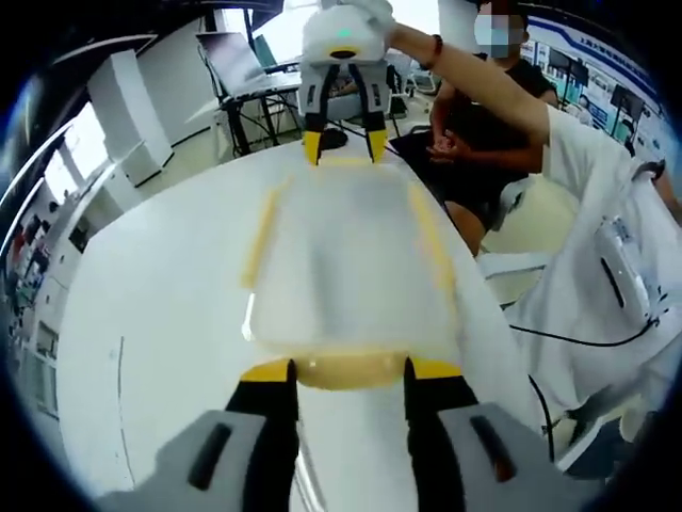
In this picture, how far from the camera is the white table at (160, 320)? Close to 23.8 cm.
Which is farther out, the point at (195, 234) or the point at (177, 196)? The point at (177, 196) lies farther out.
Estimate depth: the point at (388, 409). It's about 16.7 cm away.
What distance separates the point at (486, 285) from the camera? Estimated at 22.8 cm.
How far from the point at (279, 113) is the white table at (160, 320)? They're about 319.1 cm apart.
